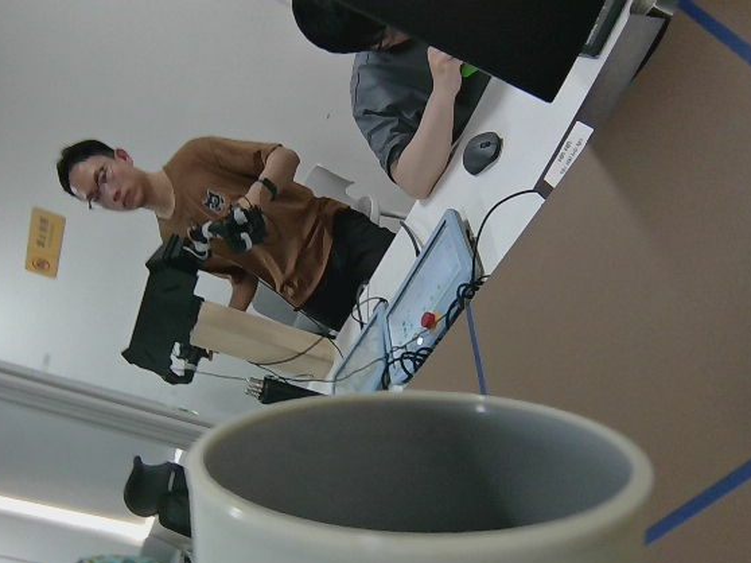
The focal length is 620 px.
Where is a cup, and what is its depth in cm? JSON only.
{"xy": [390, 519], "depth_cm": 15.5}
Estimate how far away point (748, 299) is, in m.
0.42
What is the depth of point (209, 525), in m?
0.10
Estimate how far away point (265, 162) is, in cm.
183.9
